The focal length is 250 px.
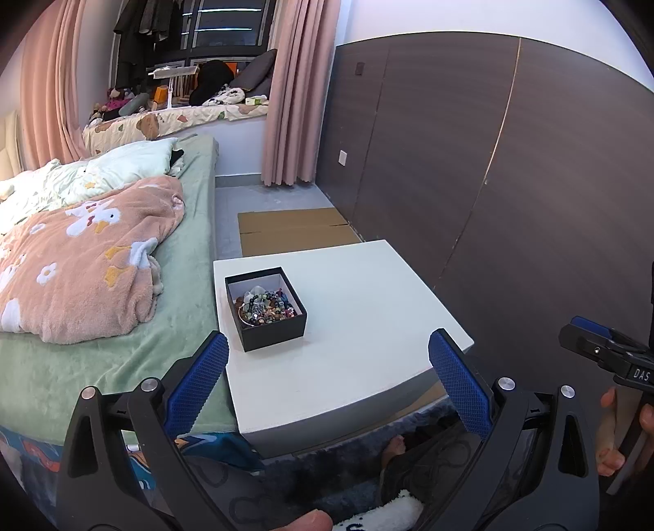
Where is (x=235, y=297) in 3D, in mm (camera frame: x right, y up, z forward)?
(-165, -65, 431)

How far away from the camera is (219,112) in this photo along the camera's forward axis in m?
1.46

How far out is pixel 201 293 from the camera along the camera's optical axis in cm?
44.9

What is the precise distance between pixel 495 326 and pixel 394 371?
1.893 feet

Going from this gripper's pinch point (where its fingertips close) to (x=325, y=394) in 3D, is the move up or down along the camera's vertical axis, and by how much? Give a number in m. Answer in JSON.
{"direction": "down", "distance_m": 0.159}

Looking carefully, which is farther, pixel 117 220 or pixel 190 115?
pixel 190 115

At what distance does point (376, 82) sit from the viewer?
110.1 cm

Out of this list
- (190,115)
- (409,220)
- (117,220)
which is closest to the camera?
(117,220)

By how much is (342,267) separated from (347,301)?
4.04 inches

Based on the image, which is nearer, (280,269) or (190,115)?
(280,269)

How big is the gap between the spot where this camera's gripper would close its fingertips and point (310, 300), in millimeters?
352

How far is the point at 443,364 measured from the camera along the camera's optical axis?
9.3 cm

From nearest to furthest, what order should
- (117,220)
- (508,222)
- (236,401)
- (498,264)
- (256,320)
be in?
(236,401) < (256,320) < (117,220) < (508,222) < (498,264)

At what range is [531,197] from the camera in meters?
0.54

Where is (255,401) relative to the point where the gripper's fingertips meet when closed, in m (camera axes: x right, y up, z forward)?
(-0.100, -0.162, 0.174)

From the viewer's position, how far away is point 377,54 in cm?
103.0

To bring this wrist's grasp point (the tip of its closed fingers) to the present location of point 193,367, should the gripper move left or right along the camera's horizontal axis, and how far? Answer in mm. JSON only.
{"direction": "left", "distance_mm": 50}

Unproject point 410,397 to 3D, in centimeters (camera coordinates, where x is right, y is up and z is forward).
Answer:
(19.8, -32.4, 51.3)

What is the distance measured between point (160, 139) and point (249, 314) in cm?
174.6

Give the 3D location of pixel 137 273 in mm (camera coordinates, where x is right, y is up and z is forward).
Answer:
(-363, -22, 381)

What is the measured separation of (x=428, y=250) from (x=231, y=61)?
8.510ft

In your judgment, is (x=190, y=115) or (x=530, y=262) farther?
(x=190, y=115)

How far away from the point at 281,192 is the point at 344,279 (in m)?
1.52

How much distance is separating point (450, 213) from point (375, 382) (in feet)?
2.42

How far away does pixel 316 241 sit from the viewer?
4.700 feet

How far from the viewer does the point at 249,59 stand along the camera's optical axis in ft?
6.21

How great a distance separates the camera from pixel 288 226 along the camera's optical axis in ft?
4.97
